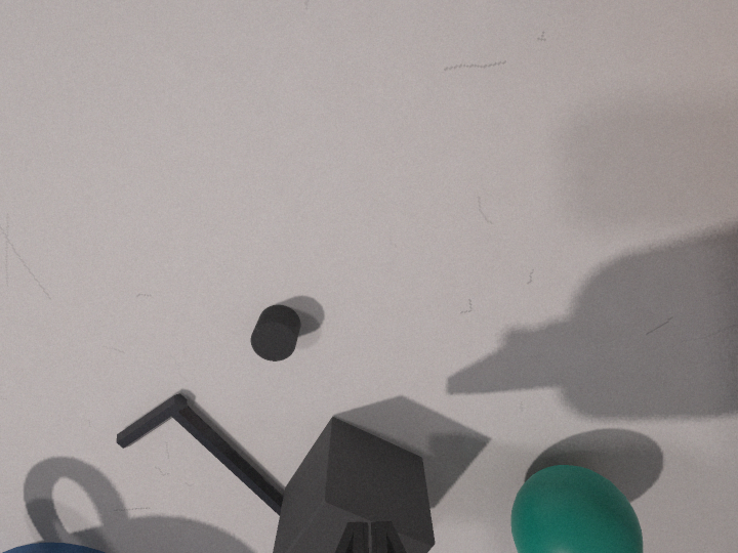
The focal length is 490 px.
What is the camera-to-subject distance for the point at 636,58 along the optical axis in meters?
0.136

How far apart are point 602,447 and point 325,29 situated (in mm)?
174

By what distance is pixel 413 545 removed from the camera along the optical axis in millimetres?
152

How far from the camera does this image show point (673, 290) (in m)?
0.162

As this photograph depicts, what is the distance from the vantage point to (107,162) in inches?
5.72

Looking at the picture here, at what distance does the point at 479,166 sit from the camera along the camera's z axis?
14.6 centimetres

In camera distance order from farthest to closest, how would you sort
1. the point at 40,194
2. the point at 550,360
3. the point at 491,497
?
the point at 491,497, the point at 550,360, the point at 40,194

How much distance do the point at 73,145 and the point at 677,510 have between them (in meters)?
0.256

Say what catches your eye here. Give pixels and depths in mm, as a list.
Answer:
- hex key (206, 439): 177 mm
- ball (573, 514): 158 mm
- block (354, 492): 153 mm
- cap (276, 333): 153 mm

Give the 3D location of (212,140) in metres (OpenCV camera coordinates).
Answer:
(-0.046, -0.040, 0.143)

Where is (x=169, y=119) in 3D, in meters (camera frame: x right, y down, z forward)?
(-0.057, -0.045, 0.141)

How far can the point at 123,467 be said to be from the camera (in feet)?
0.620

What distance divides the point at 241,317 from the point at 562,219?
0.356 feet

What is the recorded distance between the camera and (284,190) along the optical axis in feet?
0.488

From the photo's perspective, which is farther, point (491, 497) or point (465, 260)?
point (491, 497)

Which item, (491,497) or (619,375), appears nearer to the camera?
(619,375)

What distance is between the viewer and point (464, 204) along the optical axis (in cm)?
15.1

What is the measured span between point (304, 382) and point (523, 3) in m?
0.135
